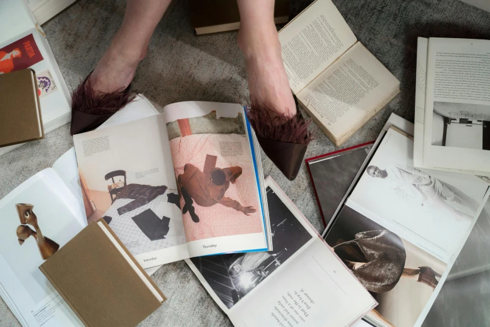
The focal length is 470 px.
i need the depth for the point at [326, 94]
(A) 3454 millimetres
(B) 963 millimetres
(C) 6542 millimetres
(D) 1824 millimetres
B
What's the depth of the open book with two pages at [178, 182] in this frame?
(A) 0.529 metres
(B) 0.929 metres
B
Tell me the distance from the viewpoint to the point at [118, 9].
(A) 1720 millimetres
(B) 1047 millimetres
B
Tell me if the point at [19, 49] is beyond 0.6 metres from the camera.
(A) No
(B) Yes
B
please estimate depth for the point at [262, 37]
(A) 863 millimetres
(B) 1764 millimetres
A
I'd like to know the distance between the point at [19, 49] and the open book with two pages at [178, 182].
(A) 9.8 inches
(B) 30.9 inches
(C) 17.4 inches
C
